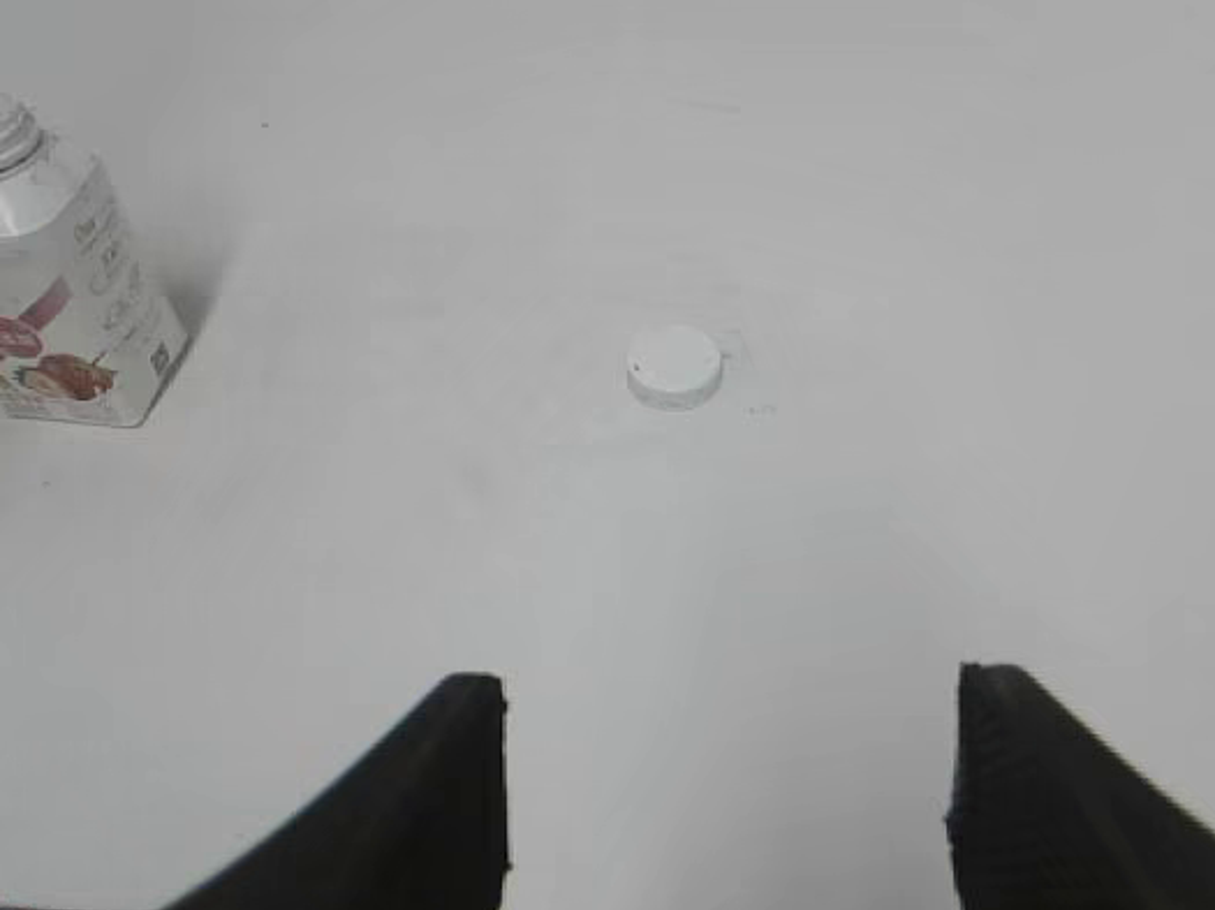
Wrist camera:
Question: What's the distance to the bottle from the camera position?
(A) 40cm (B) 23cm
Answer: A

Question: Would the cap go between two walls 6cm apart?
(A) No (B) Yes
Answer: B

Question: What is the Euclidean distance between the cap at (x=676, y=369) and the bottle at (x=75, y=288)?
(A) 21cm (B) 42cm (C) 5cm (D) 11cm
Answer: A

